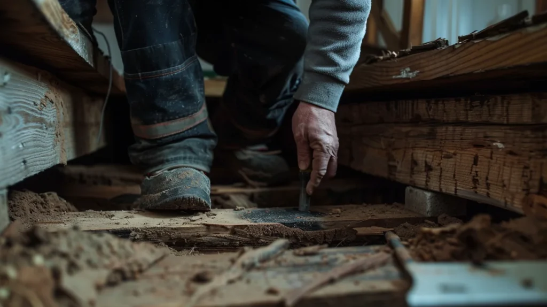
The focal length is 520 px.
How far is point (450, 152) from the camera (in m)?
0.805
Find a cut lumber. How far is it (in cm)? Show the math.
Location: (241, 226)
Edge pixels: (41, 226), (424, 217)
Span in pixels = √((424 − 41)² + (226 − 217)²) = 383 px
True span ≈ 58.6 cm
Depth = focal length × true span / span in pixels = 520 × 58.6 / 383 = 79.6 cm
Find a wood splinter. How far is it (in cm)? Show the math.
Location: (336, 276)
Edge pixels: (283, 300), (390, 254)
Span in pixels = √((390 − 283)² + (300 − 254)²) = 116 px
True span ≈ 12.9 cm
Depth = focal length × true span / span in pixels = 520 × 12.9 / 116 = 57.8 cm
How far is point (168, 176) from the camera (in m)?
0.856
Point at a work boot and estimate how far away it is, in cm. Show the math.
Location: (176, 190)
Edge pixels: (140, 192), (210, 189)
Span in pixels = √((210 − 140)² + (192 − 189)²) = 70 px
True span ≈ 11.2 cm
Depth = focal length × true span / span in pixels = 520 × 11.2 / 70 = 83.2 cm
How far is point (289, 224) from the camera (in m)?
0.809
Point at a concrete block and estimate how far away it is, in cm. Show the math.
Location: (434, 203)
Edge pixels: (405, 198), (466, 208)
Span in pixels = √((466 − 405)² + (208 − 198)²) = 62 px
True span ≈ 9.9 cm
Depth = focal length × true span / span in pixels = 520 × 9.9 / 62 = 83.0 cm
